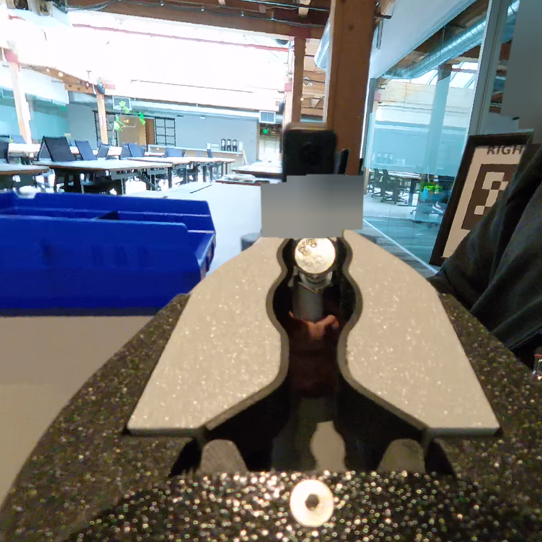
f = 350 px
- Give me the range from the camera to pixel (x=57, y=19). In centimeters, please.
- 502.8 centimeters
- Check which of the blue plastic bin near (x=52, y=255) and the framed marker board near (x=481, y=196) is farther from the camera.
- The framed marker board
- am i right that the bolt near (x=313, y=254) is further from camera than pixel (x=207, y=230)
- No
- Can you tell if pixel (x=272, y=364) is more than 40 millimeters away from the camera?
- Yes
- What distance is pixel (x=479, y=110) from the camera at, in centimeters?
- 256.5 centimeters
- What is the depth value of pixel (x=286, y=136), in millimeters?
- 268 millimeters
